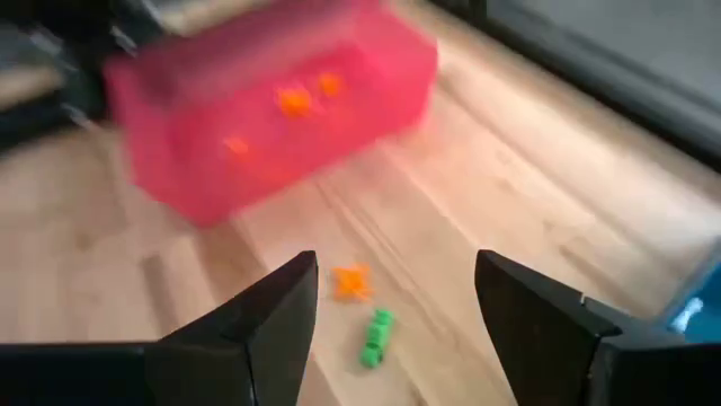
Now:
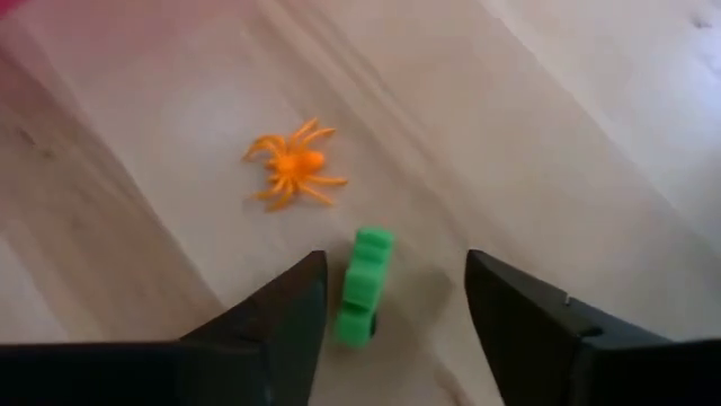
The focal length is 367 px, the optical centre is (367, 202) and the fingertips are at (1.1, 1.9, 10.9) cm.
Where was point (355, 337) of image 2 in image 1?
[371, 360]
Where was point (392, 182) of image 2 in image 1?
[396, 293]
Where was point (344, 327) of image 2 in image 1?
[365, 354]
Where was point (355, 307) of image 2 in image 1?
[372, 344]
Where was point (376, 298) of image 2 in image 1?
[382, 341]
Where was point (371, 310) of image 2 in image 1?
[379, 347]
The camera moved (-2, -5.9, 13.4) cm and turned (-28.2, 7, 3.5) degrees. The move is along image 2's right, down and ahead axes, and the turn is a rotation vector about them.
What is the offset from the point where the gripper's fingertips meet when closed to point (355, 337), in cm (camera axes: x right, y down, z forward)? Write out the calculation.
Match in image 1: (371, 360)
Lens distortion: small
Without the rotation = (371, 360) rotated by (28.2, -7, -3.5) degrees = (330, 172)
Parallax in y = 172 - 337 = -165 px
Pixels from centre = 172 - 202 = -30 px
Depth = (focal length * move down - pixels from centre * move ahead) / parallax = (367 * (-5.9) - (-30) * 13.4) / (-165) = (-2165.3 - (-402)) / (-165) = -1763.3 / (-165) = 10.7 cm
Right of the camera = (x - centre x) * depth / focal length = (355 - 367) * 10.7 / 367 = -0.3 cm
Down from the camera = (y - centre y) * depth / focal length = (337 - 202) * 10.7 / 367 = 3.9 cm
Offset = (right, down, depth) - fingertips = (-0.3, 3.9, 10.7) - (1.1, 1.9, 10.9) = (-1.4, 2.0, -0.2) cm
Between the fingers? no
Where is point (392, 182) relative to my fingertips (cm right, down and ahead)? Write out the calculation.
Match in image 1: (396, 293)
Lens distortion: small
Without the rotation = (396, 293) rotated by (28.2, -7, -3.5) degrees = (350, 108)
Parallax in y = 108 - 182 = -74 px
Pixels from centre = 108 - 202 = -94 px
Depth = (focal length * move down - pixels from centre * move ahead) / parallax = (367 * (-5.9) - (-94) * 13.4) / (-74) = (-2165.3 - (-1259.6)) / (-74) = -905.7 / (-74) = 12.2 cm
Right of the camera = (x - centre x) * depth / focal length = (392 - 367) * 12.2 / 367 = 0.8 cm
Down from the camera = (y - centre y) * depth / focal length = (182 - 202) * 12.2 / 367 = -0.7 cm
Offset = (right, down, depth) - fingertips = (0.8, -0.7, 12.2) - (1.1, 1.9, 10.9) = (-0.3, -2.6, 1.3) cm
Between the fingers? no
